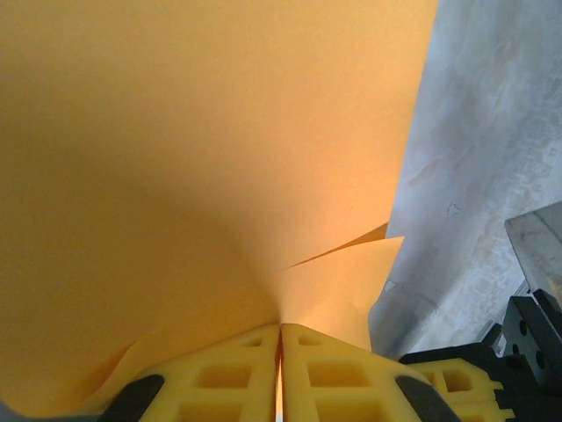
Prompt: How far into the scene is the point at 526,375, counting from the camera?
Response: 13.3 centimetres

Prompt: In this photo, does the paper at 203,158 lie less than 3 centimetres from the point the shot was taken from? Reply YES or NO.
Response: NO

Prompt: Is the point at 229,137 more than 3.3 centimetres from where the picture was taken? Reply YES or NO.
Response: YES

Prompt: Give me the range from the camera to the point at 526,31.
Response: 14.8 centimetres

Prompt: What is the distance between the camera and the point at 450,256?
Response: 18.6 centimetres

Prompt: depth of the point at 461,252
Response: 19.8 centimetres

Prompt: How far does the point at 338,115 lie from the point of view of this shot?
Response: 7.9 centimetres

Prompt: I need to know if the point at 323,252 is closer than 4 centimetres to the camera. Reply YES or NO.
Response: NO

